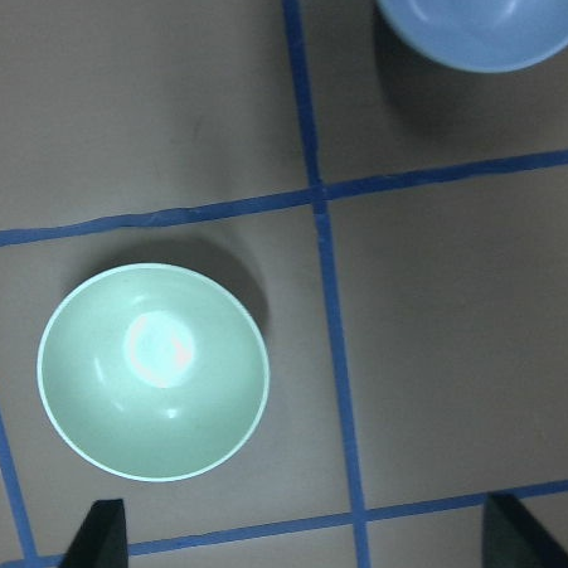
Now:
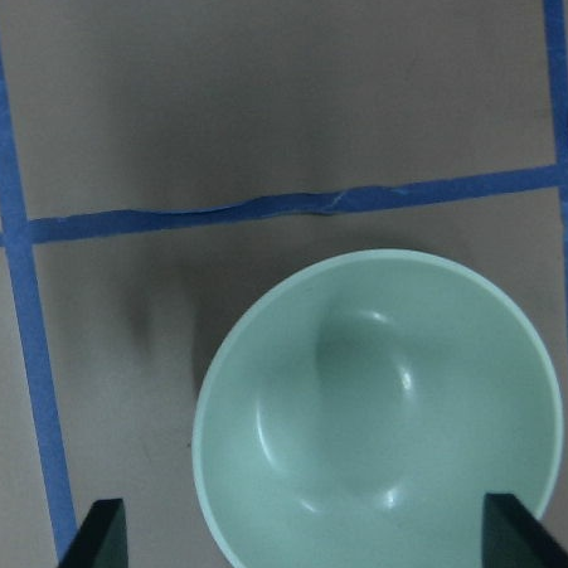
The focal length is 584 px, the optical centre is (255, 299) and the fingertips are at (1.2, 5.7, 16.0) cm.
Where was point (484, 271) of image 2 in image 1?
[261, 262]
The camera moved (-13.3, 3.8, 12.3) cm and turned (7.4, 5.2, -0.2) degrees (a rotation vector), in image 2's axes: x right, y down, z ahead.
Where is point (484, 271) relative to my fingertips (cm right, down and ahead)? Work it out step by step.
In image 1: (261, 262)
Lens distortion: small
With the camera's turn undone = (261, 262) rotated by (-7.4, -5.2, 0.2) degrees = (208, 338)
Shift in x = 208 - 484 = -276 px
Pixels from centre = 208 - 255 = -47 px
Depth = (focal length * move right - pixels from centre * move ahead) / shift = (584 * (-13.3) - (-47) * 12.3) / (-276) = (-7767.2 - (-578.1)) / (-276) = -7189.1 / (-276) = 26.0 cm
Right of the camera = (x - centre x) * depth / focal length = (484 - 255) * 26.0 / 584 = 10.2 cm
Down from the camera = (y - centre y) * depth / focal length = (271 - 299) * 26.0 / 584 = -1.2 cm
From the fingertips = (right, down, depth) - fingertips = (10.2, -1.2, 26.0) - (1.2, 5.7, 16.0) = (9.0, -6.9, 10.0) cm
Is that point where the fingertips would close? no
